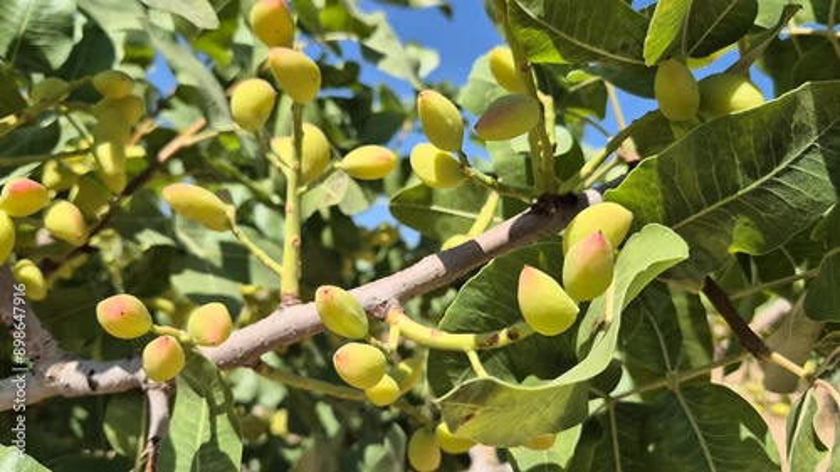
Operator: Could you tell me the width of the unripe pistachio at <598, 222>?
Robot: 0.5 inches
Operator: the stem at <293, 215> how wide
Robot: 0.2 inches
Operator: How far off is the unripe pistachio at <598, 222> from whoever took this picture?
Robot: 16.1 inches
Operator: I'm curious how long the unripe pistachio at <598, 222> is.
Robot: 0.8 inches
Operator: Between the unripe pistachio at <598, 222> and the stem at <293, 215>, what's the distance?
Robot: 4.7 inches
